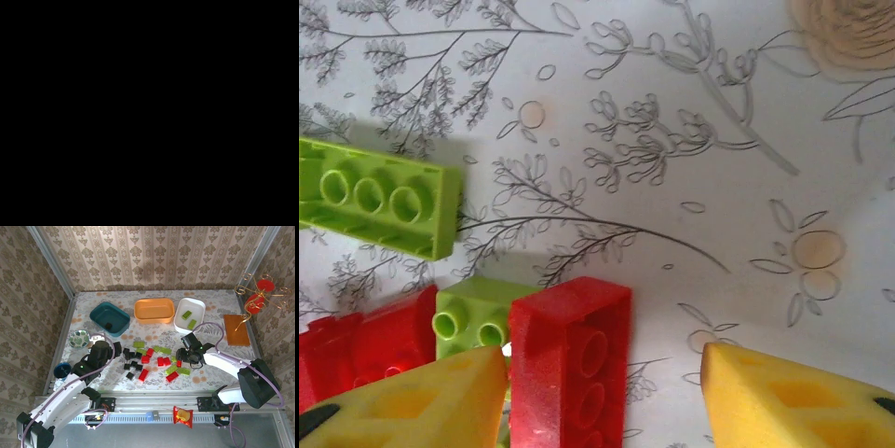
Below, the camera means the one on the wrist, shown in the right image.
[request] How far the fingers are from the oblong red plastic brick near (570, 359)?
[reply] 9 millimeters
